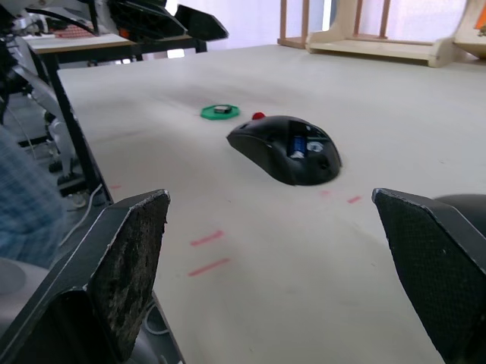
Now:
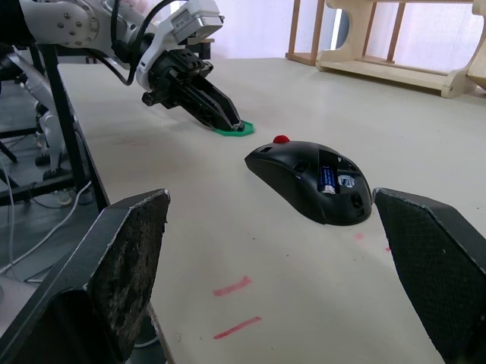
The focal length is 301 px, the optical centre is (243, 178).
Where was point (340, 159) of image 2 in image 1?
[309, 128]
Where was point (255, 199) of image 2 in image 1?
[235, 170]
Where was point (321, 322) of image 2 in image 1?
[280, 259]
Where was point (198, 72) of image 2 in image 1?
moved
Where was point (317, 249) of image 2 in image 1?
[285, 206]
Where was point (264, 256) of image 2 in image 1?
[237, 214]
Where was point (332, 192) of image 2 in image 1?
[301, 156]
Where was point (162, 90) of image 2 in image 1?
moved
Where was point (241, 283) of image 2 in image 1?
[215, 235]
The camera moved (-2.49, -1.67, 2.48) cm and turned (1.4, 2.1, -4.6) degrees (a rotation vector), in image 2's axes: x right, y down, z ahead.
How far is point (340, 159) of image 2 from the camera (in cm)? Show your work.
Same point in image 1: (309, 128)
Lens distortion: small
Corrected for the turn = (309, 128) rotated by (-1.4, -2.1, 4.6) degrees = (301, 141)
Parallax in x = 301 - 340 = -39 px
Pixels from centre = 301 - 243 = 58 px
Depth = (focal length · move right - pixels from centre · move ahead) / parallax = (301 · (-2.49) - 58 · 2.48) / (-39) = (-749.49 - 143.84) / (-39) = -893.33 / (-39) = 22.9 cm
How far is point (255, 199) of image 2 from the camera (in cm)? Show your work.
Same point in image 1: (235, 170)
Lens distortion: small
Corrected for the turn = (235, 170) rotated by (-1.4, -2.1, 4.6) degrees = (224, 176)
Parallax in x = 224 - 255 = -31 px
Pixels from centre = 224 - 243 = -19 px
Depth = (focal length · move right - pixels from centre · move ahead) / parallax = (301 · (-2.49) - (-19) · 2.48) / (-31) = (-749.49 - (-47.12)) / (-31) = -702.37 / (-31) = 22.7 cm
